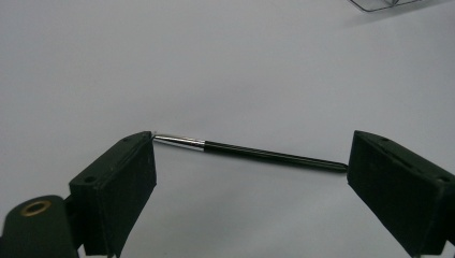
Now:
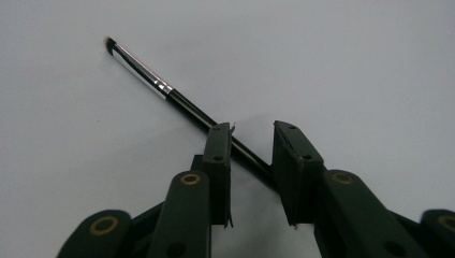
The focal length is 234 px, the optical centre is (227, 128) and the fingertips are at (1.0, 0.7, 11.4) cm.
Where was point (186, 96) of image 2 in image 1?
[218, 141]
